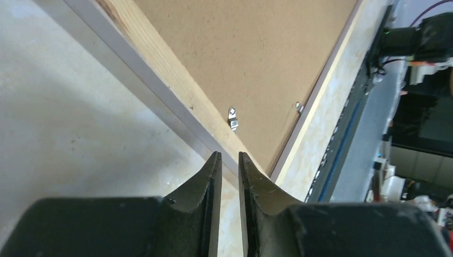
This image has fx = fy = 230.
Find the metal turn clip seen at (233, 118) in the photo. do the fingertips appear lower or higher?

lower

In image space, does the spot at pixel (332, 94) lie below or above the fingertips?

above

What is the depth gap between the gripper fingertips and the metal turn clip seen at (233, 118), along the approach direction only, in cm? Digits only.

4

